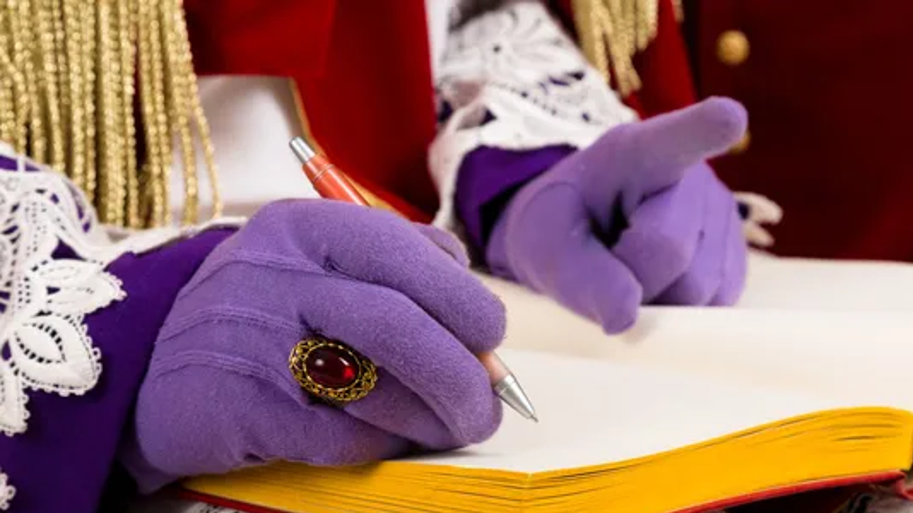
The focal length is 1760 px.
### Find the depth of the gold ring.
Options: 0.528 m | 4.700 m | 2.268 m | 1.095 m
0.528 m

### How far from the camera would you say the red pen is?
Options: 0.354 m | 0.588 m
0.588 m

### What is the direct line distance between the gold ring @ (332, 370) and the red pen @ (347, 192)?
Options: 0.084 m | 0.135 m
0.084 m

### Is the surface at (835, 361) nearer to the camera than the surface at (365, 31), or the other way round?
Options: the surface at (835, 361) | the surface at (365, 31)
the surface at (835, 361)

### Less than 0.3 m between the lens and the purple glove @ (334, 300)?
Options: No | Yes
No

